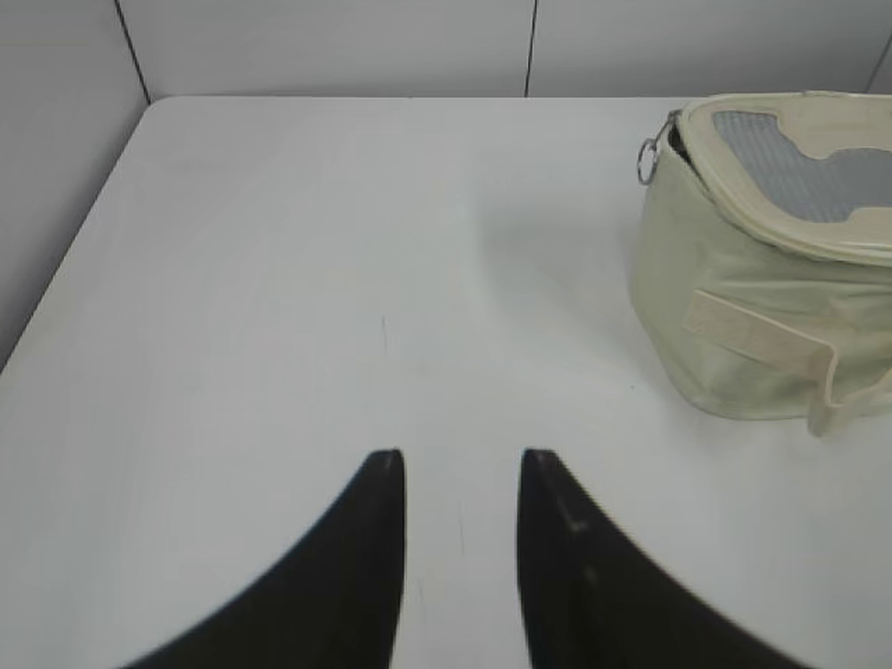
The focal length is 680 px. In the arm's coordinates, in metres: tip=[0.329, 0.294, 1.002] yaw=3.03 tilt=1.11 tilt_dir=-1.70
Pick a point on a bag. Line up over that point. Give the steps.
Bag: at (753, 308)
Going straight down, the gripper lands: below the picture
Error right in the picture ≈ 0.151 m
Error up in the picture ≈ 0.175 m
Picture right, in the arm's axes = (cos(yaw), sin(yaw)) = (cos(3.03), sin(3.03)) = (-0.994, 0.111)
Picture up, in the arm's axes = (-sin(yaw), cos(yaw)) = (-0.111, -0.994)
Move = error right · picture right + error up · picture up = 0.151 · (-0.994, 0.111) + 0.175 · (-0.111, -0.994) = (-0.170, -0.157) m
Goal = tip + move = (0.329, 0.294) + (-0.170, -0.157) = (0.159, 0.137) m
Length of the move = √((-0.170)² + (-0.157)²) = 0.231 m
Lined up before moving (within 0.02 m)? 0.231 ≥ 0.02, so no
